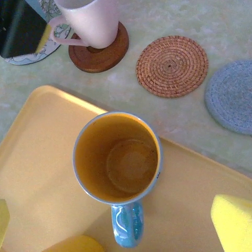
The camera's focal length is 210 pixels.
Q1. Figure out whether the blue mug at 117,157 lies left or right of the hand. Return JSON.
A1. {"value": "right"}

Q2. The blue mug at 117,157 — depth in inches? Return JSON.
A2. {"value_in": 11.6}

